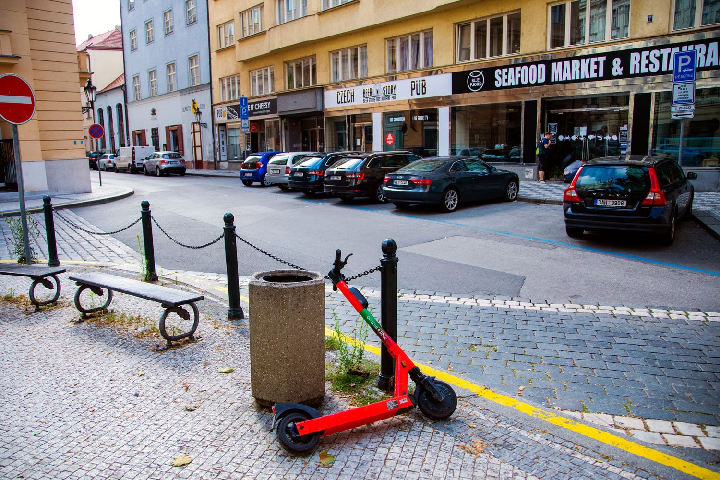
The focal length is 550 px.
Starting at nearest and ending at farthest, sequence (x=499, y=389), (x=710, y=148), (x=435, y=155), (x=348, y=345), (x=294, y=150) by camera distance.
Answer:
1. (x=499, y=389)
2. (x=348, y=345)
3. (x=710, y=148)
4. (x=435, y=155)
5. (x=294, y=150)

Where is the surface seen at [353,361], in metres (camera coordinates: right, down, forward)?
(-0.05, 1.02, 4.61)

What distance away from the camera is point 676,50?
16.3 metres

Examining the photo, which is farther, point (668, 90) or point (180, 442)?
point (668, 90)

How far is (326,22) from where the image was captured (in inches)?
1096

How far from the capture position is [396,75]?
81.1ft

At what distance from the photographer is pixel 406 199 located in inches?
568

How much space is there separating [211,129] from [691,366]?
1471 inches

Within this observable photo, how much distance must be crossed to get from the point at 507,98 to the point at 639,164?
38.8 ft

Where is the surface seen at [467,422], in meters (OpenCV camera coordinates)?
(0.74, 1.25, 3.74)

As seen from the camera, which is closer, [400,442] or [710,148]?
[400,442]

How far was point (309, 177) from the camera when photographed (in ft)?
60.4

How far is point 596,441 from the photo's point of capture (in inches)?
137

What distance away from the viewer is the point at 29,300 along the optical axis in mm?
6988

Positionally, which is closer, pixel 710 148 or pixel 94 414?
pixel 94 414

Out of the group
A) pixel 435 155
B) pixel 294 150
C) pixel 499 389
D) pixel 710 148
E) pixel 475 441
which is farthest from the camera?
pixel 294 150

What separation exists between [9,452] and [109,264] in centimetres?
607

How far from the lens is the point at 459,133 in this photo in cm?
2292

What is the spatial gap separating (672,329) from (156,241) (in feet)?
30.3

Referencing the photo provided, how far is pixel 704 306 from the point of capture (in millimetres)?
6426

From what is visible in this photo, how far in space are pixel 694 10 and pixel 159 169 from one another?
28.1 meters

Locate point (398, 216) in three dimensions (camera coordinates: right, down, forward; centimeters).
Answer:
(98, -61, 1405)

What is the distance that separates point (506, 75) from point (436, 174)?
865cm
